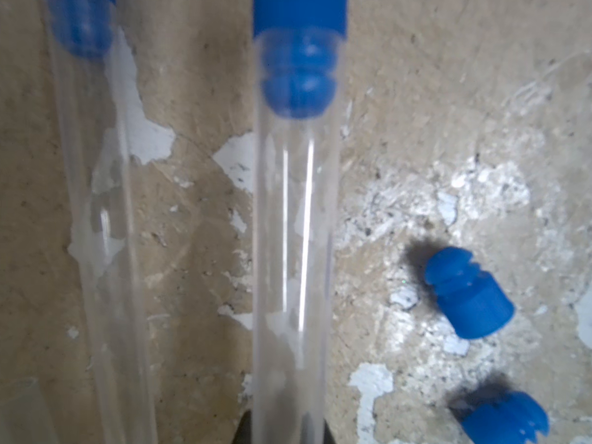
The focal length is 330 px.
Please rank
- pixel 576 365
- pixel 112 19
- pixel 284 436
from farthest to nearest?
pixel 576 365 > pixel 112 19 > pixel 284 436

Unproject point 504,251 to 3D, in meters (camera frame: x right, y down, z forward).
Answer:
(0.061, 0.009, 0.099)

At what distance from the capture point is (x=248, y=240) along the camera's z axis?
0.312ft

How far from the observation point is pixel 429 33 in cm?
9.1

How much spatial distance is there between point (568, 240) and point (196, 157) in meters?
0.109

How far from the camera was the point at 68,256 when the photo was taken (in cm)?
9.3

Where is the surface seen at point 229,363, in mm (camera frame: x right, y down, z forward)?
(-21, 41, 99)

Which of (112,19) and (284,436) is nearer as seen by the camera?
(284,436)

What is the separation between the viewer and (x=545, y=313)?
0.332ft

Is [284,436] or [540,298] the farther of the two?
[540,298]

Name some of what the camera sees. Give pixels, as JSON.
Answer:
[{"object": "blue stopper", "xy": [298, 30]}, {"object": "clear test tube", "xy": [292, 285]}]

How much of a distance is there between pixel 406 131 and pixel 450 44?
0.023 meters

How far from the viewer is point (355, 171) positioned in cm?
9.4

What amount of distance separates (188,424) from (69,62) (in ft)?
0.342

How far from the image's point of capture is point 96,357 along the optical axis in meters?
0.097

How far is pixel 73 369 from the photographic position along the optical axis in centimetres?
9.7

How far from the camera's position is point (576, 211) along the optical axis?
0.321 feet

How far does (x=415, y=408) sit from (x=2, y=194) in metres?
0.137
